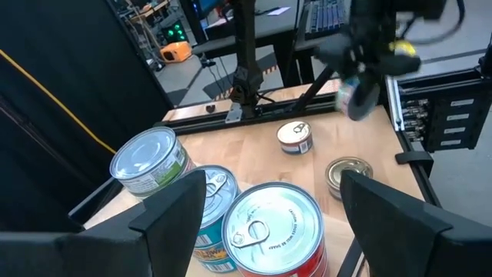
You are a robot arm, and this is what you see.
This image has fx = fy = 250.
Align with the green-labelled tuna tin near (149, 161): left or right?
Left
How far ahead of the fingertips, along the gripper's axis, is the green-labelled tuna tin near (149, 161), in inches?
~6.2 inches
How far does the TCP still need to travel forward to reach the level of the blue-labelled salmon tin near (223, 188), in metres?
~0.134 metres
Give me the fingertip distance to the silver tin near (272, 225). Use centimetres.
~11.6 centimetres
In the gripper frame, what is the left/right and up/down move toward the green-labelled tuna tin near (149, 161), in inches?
4.8 inches to the left and 2.4 inches down
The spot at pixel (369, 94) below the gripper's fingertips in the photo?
No
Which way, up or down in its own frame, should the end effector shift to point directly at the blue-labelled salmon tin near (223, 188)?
Down
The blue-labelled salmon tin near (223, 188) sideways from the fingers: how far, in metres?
0.037 metres to the left
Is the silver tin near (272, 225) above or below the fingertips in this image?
Below
